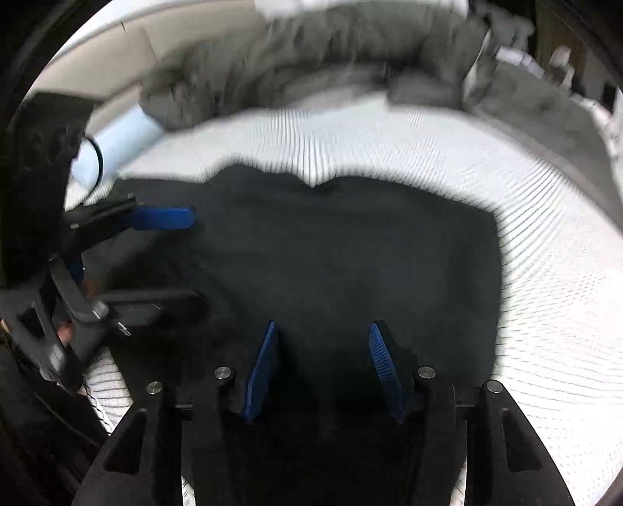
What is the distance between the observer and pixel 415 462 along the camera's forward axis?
0.135 feet

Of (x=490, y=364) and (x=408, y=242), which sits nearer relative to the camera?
(x=490, y=364)

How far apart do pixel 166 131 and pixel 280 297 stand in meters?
0.75

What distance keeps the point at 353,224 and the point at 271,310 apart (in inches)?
3.47

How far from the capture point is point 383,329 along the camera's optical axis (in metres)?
0.11

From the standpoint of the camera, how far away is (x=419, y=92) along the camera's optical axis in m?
0.43

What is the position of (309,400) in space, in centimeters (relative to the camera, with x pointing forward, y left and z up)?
(11.5, 0.5, -7.3)

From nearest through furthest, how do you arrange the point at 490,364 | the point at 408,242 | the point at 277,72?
the point at 490,364
the point at 408,242
the point at 277,72

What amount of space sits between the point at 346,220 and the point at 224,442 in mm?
165

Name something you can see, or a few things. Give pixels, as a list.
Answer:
- white ribbed bed (545, 241)

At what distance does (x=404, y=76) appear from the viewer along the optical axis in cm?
45.3

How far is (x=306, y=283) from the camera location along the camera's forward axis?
0.16 metres

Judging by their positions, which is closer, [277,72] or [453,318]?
[453,318]

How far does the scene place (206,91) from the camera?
1.544 ft

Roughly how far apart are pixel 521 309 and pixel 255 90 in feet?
2.18

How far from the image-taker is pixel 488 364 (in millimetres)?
120

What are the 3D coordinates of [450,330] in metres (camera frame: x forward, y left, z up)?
(0.132, -0.083, -0.041)

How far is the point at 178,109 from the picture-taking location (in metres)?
0.50
